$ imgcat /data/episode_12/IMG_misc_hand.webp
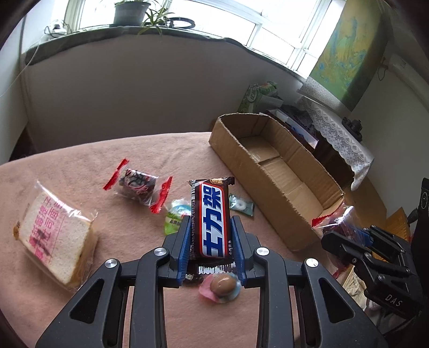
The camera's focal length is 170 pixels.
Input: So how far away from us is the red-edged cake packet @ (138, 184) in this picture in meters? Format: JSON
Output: {"answer_m": 0.187}
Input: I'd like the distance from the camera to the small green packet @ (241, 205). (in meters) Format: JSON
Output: {"answer_m": 0.245}
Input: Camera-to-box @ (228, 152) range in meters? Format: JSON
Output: {"answer_m": 0.274}
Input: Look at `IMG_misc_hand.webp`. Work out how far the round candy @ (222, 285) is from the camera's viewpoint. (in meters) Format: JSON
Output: {"answer_m": 0.148}
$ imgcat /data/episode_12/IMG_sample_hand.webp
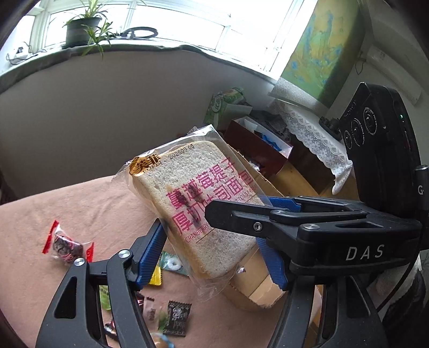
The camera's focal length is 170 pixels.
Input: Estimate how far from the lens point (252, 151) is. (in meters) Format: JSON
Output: {"answer_m": 0.742}
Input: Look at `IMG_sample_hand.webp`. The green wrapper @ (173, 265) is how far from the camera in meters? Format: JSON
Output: {"answer_m": 0.189}
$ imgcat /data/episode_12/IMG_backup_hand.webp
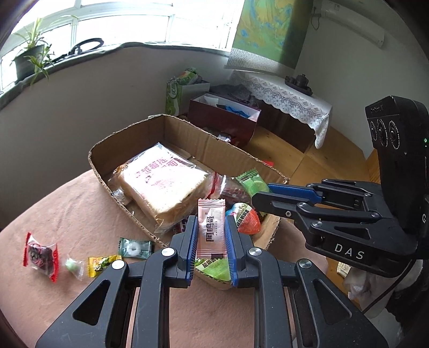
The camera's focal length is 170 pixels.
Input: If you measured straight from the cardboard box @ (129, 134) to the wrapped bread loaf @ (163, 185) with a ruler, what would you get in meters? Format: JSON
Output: {"answer_m": 0.133}
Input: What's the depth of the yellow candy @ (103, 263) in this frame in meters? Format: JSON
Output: {"answer_m": 0.140}
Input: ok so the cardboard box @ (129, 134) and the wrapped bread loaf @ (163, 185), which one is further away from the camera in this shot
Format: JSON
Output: {"answer": "cardboard box"}
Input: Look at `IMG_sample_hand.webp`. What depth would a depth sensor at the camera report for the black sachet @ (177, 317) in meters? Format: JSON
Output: {"answer_m": 0.134}
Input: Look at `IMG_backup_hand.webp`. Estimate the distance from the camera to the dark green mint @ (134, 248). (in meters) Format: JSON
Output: {"answer_m": 0.170}
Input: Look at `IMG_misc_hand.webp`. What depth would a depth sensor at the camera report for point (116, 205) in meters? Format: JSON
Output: {"answer_m": 0.184}
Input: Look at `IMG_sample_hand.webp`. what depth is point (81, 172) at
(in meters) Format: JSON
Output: {"answer_m": 0.604}
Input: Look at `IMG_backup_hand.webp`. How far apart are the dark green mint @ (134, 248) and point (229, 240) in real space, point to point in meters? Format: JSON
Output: {"answer_m": 0.141}
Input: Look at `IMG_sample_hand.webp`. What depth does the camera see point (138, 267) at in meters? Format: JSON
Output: {"answer_m": 0.066}
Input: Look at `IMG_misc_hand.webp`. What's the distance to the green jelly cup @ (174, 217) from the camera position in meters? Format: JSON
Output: {"answer_m": 0.189}
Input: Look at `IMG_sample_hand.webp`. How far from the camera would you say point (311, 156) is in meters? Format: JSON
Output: {"answer_m": 1.205}
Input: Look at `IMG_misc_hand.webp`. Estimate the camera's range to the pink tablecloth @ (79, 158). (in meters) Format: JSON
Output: {"answer_m": 0.203}
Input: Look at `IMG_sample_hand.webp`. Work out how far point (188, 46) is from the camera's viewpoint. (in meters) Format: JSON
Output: {"answer_m": 0.509}
